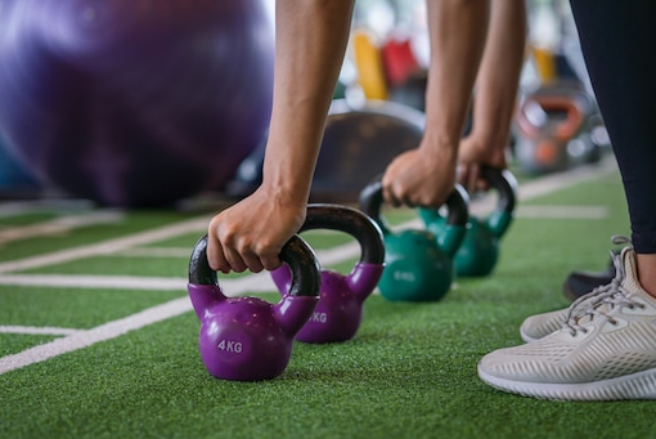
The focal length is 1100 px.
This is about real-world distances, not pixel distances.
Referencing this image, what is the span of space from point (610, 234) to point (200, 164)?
74.5 inches

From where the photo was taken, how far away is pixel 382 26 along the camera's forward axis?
17.2 meters

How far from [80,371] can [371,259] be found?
611 millimetres

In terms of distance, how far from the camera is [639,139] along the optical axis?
1746 millimetres

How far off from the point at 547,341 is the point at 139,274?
1753mm

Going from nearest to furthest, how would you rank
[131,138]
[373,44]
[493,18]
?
1. [493,18]
2. [131,138]
3. [373,44]

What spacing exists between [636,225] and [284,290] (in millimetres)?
813

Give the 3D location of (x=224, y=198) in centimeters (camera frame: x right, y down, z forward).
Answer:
(-53, -11, 570)

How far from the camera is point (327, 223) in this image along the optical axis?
2.05 m

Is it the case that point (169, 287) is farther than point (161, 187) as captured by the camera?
No

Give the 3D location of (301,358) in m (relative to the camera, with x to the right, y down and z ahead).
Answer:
(-0.05, 0.27, 2.16)

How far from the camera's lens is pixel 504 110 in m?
3.11

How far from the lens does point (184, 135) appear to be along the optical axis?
4.80 metres

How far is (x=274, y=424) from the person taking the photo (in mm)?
1675

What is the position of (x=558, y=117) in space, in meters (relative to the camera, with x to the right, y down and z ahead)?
(1.62, -0.71, 7.71)

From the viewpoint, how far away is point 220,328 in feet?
6.42

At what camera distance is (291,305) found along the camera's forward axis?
197 cm

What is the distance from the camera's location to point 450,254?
114 inches

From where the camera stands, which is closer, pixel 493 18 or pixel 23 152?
pixel 493 18

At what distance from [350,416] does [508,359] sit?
12.3 inches

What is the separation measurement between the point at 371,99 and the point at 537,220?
6.13 metres

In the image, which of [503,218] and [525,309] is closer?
[525,309]

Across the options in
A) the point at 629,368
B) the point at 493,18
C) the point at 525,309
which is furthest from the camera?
the point at 493,18
